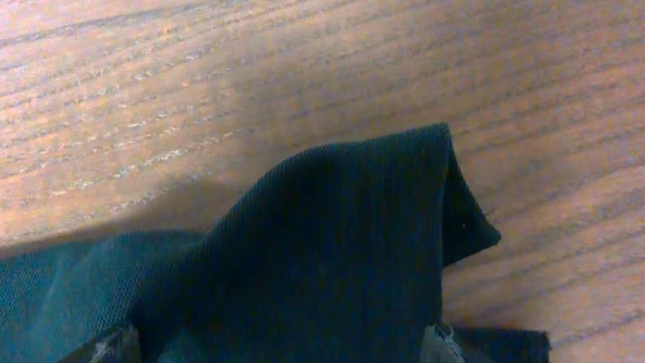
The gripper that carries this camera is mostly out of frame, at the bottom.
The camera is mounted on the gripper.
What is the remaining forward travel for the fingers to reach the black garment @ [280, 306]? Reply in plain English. In the gripper's forward direction, the gap from the tips to the black garment measures 1.9 centimetres.
